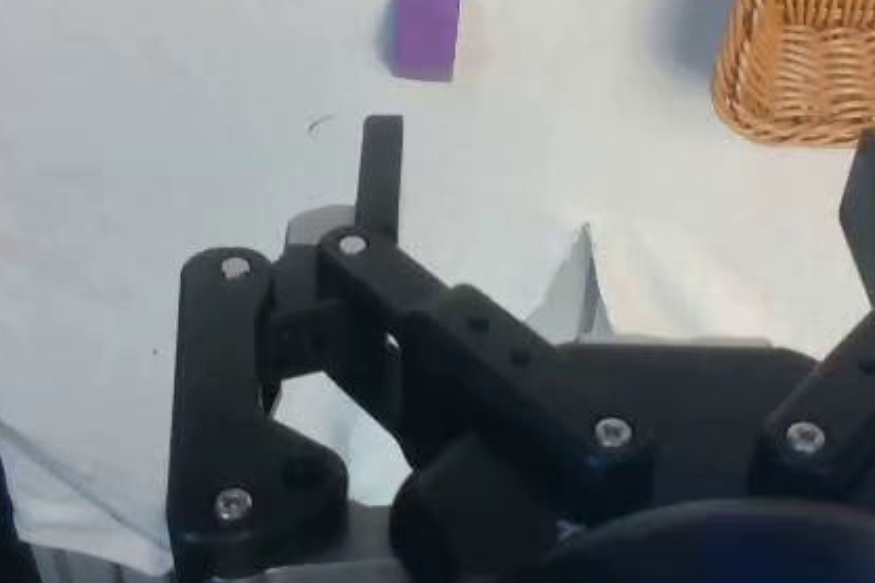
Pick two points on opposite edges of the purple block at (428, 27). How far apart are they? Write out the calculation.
True size ≈ 2.8 cm
Endpoints: (394, 25), (455, 29)
Size in pixels = √((455 - 394)² + (29 - 25)²) = 61 px
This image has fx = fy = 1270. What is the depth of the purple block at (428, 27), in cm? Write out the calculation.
Depth = focal length × true size / size in pixels = 1270 × 2.8 / 61 = 58.3 cm
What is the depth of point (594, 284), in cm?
72.1
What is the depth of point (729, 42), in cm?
53.0
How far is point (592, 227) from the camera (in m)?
0.691
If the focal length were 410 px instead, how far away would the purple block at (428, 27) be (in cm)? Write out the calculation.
Depth = focal length × true size / size in pixels = 410 × 2.8 / 61 = 18.8 cm
